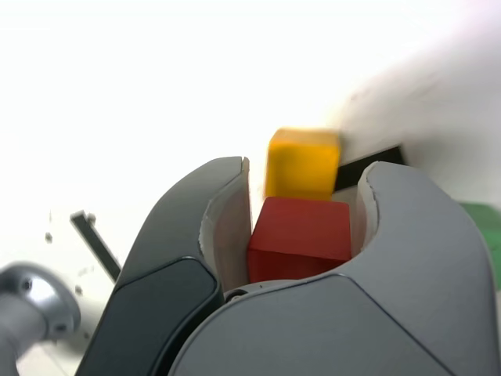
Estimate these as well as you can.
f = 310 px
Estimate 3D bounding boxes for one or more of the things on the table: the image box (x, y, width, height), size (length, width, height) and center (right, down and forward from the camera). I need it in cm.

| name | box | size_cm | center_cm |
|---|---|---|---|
| yellow cube | [265, 128, 76, 73] | [3.9, 3.5, 4.1] | [3.4, -1.8, 19.6] |

